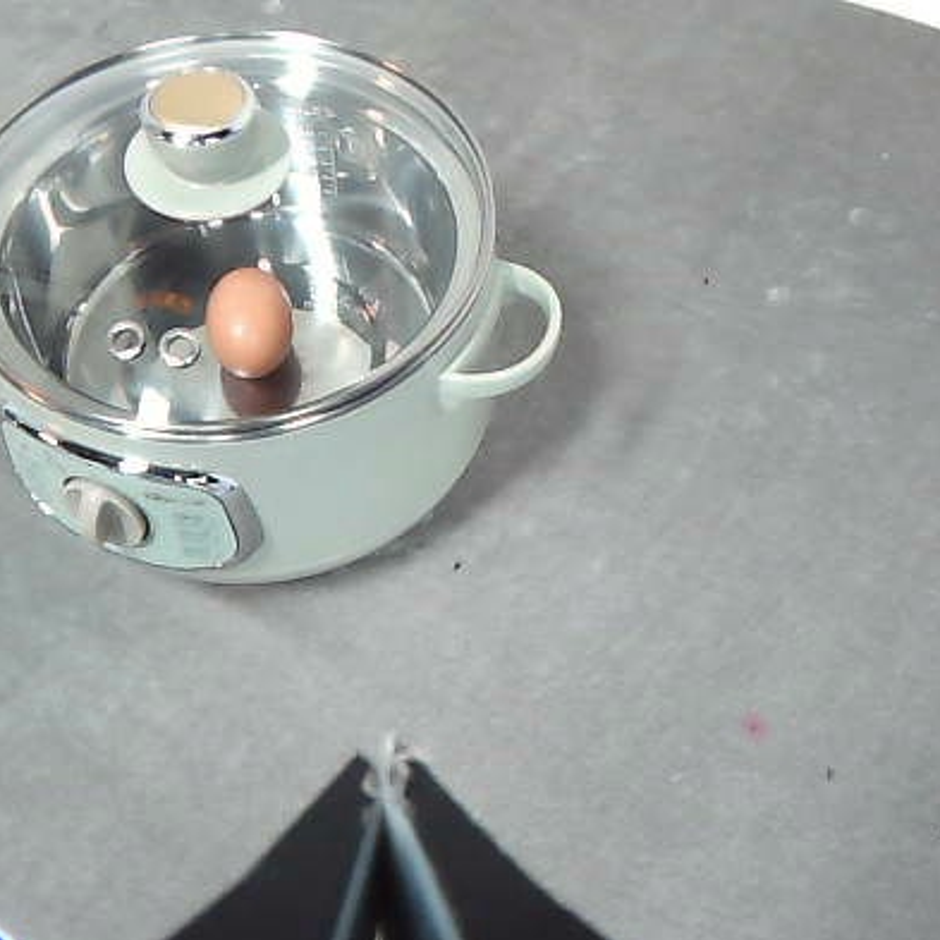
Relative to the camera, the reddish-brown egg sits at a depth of 19.5 inches.
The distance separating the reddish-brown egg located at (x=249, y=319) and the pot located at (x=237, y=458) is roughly 3.9 inches.
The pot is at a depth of 16.8 inches.
